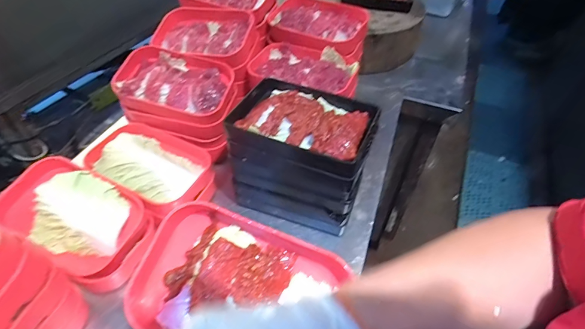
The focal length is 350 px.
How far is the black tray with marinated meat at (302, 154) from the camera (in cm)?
49.7
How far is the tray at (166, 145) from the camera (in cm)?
57.3
